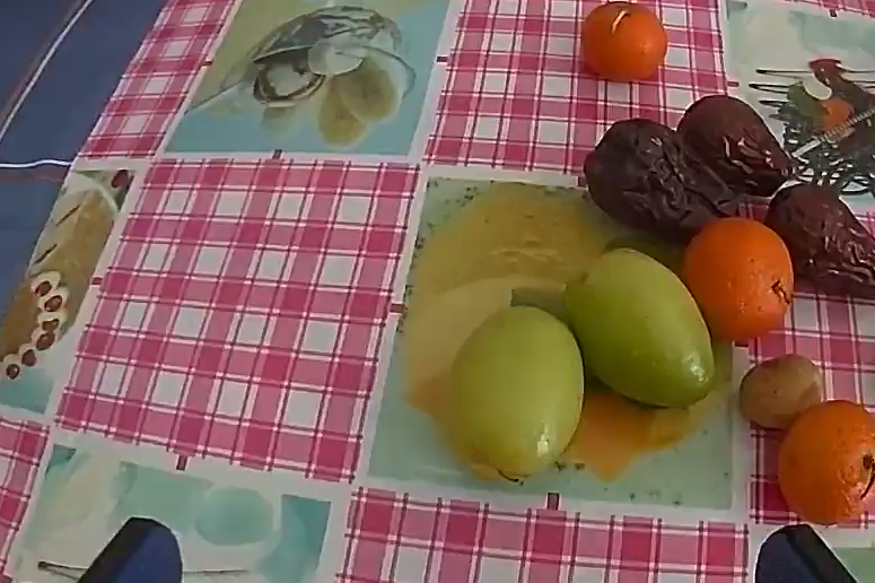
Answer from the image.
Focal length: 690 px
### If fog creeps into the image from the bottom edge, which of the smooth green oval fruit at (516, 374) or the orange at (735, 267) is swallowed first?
the smooth green oval fruit

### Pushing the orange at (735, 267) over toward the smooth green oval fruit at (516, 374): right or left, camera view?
left

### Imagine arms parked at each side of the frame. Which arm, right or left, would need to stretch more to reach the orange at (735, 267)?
left

